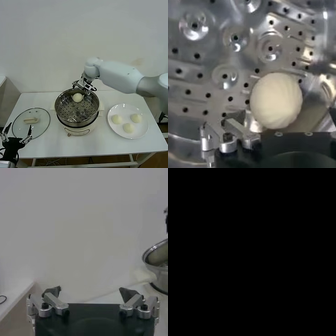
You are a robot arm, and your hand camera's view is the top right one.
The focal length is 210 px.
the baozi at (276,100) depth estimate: 274mm
